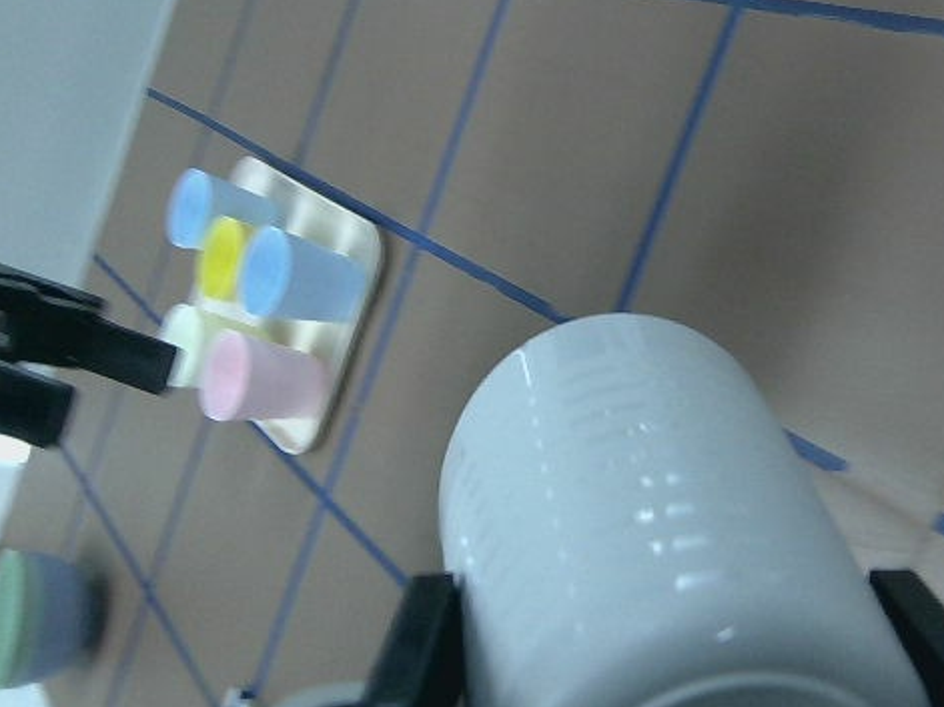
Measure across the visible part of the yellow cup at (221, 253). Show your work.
True span ≈ 7.4 cm
Opposite edges: (210, 297), (231, 218)
Span in the image = sqrt((231 - 210)^2 + (297 - 218)^2) = 82 px
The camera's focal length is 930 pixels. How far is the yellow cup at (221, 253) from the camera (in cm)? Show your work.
Distance from the camera = focal length * true span / span in the image = 930 * 7.4 / 82 = 83.9 cm
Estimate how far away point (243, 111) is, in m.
1.061
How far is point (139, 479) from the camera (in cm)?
105.7
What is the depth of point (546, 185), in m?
0.691
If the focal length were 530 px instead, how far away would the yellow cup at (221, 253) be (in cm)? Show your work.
Distance from the camera = focal length * true span / span in the image = 530 * 7.4 / 82 = 47.8 cm
